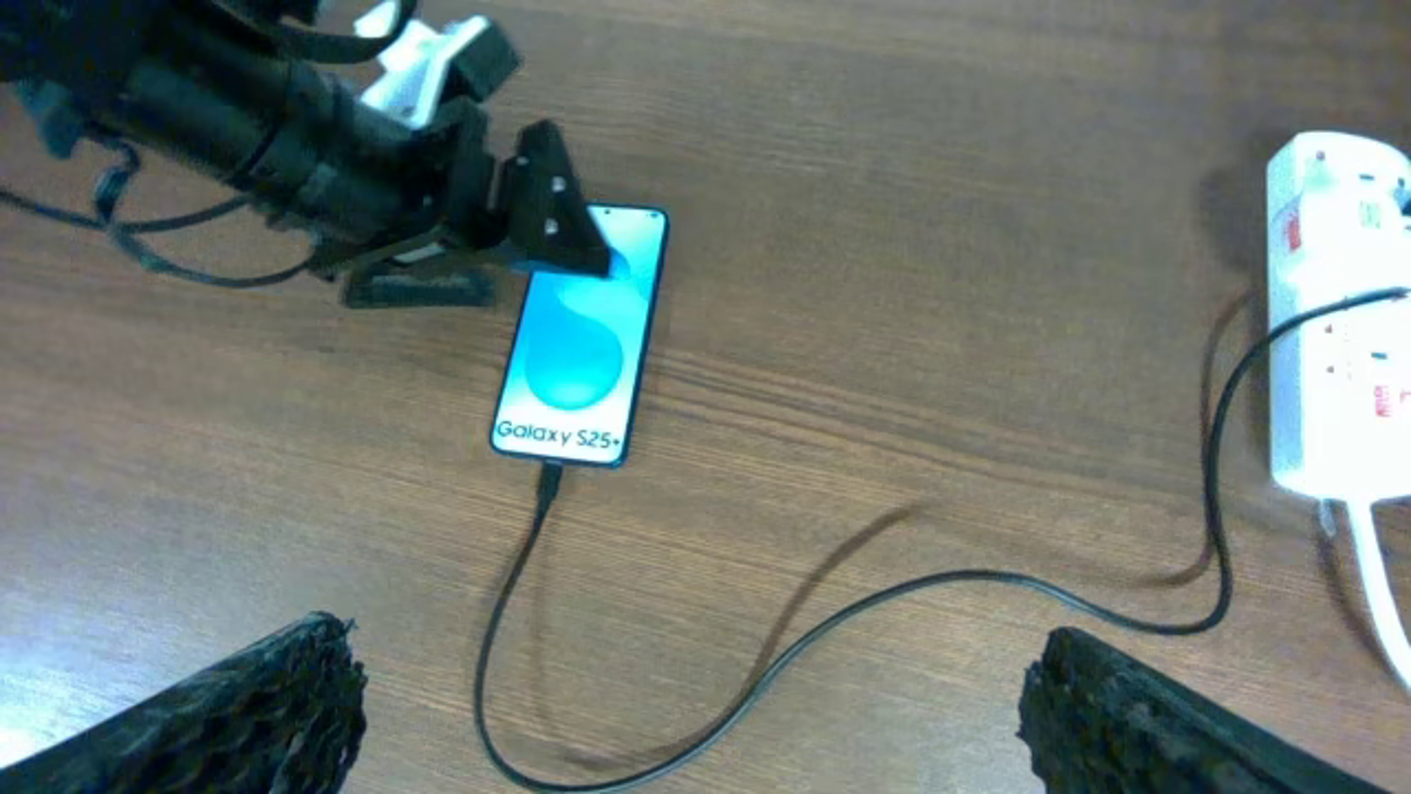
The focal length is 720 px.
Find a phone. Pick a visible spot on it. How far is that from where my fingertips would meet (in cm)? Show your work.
Where the fingertips would meet: at (697, 658), depth ≈ 9.5 cm
Phone: at (569, 387), depth ≈ 39.5 cm
Ahead = object depth - fingertip depth = 39.5 - 9.5 = 30.0 cm
Right of the fingertips ≈ -7.1 cm
Down from the fingertips ≈ -3.9 cm
Straight-line distance = √(ahead² + right² + down²) = √(30.0² + (-7.1)² + (-3.9)²) = 31.1 cm
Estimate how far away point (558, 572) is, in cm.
36.7
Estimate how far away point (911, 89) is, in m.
0.462
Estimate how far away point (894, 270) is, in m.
0.416
